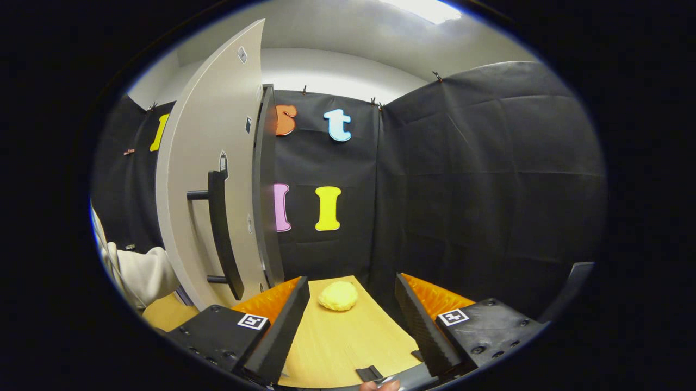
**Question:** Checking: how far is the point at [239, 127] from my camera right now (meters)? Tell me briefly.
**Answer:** Roughly 0.233 m from the viewpoint.

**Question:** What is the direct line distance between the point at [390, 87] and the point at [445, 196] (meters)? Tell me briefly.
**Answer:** Around 1.235 m.

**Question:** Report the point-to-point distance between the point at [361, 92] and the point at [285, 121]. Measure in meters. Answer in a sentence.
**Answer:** That's roughly 0.625 m.

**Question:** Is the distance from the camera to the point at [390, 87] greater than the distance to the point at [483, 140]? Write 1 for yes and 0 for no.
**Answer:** 1

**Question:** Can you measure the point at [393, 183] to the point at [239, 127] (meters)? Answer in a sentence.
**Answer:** They're about 0.802 m apart.

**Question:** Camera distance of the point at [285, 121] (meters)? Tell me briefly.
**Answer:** Roughly 0.810 m from the viewpoint.

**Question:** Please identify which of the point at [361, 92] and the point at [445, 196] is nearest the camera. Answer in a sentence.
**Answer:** The point at [445, 196] is in front.

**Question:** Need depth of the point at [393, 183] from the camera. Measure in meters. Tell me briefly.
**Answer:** Depth: 0.909 m.

